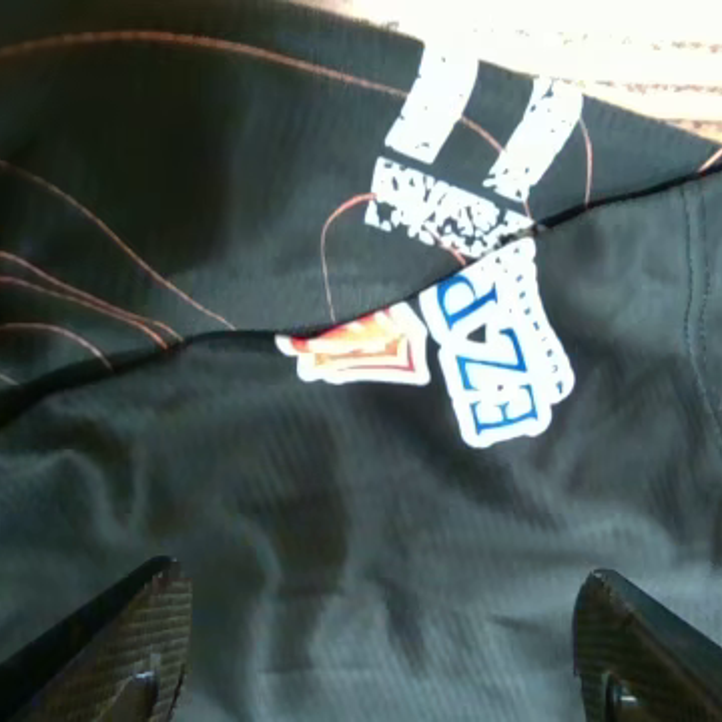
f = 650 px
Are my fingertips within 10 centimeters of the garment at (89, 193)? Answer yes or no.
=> yes
